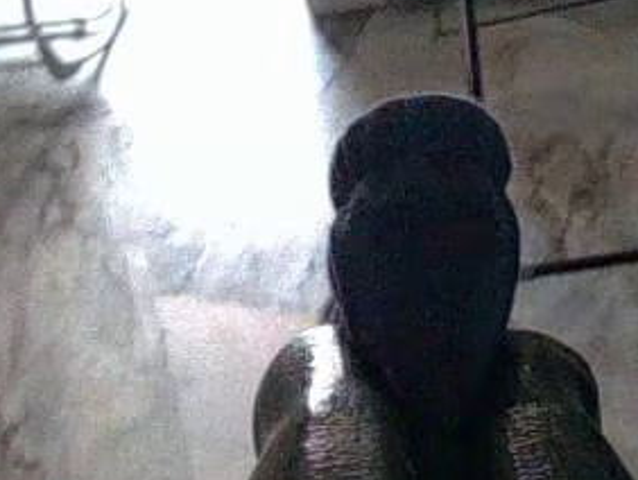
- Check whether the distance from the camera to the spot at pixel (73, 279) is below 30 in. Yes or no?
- no
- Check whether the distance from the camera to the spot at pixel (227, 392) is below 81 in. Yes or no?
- yes
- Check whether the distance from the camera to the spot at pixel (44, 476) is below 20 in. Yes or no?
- no
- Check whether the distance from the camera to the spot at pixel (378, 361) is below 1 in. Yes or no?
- no
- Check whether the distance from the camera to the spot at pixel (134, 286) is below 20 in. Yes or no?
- no
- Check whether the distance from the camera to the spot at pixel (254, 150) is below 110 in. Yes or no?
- yes
